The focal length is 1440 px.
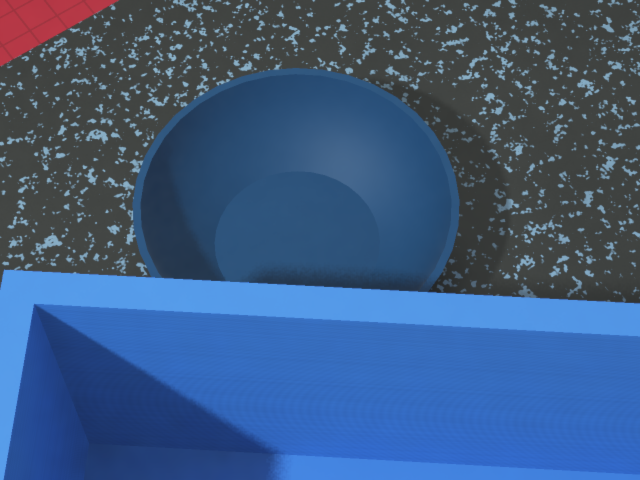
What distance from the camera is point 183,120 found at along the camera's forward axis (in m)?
0.57

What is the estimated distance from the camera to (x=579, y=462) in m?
0.52

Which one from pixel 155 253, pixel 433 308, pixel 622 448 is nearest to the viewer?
pixel 433 308

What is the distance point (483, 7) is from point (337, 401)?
0.23m

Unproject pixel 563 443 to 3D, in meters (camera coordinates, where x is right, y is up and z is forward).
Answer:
(0.085, -0.071, 0.506)

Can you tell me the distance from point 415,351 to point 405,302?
2.1 centimetres

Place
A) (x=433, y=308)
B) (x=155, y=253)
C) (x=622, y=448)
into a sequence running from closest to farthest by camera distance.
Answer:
(x=433, y=308) → (x=622, y=448) → (x=155, y=253)

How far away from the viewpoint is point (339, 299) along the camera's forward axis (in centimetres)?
43.3

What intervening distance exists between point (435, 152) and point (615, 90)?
0.338 feet

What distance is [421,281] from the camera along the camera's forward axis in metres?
0.54

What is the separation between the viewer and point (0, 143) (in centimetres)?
60.1

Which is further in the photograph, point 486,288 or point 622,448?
point 486,288

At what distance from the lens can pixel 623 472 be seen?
1.731 feet

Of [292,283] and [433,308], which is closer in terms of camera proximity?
[433,308]

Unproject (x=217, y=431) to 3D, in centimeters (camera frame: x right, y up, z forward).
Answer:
(-3.7, -6.9, 51.6)

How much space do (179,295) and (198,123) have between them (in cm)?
15.3

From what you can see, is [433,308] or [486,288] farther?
[486,288]

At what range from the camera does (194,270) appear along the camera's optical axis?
56.0 centimetres

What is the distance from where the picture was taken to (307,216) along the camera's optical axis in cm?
57.9

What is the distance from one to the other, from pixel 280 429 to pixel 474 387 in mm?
80

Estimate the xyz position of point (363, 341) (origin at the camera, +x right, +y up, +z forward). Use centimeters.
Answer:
(1.3, -3.1, 44.1)

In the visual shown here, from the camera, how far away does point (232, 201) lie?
58.3 centimetres
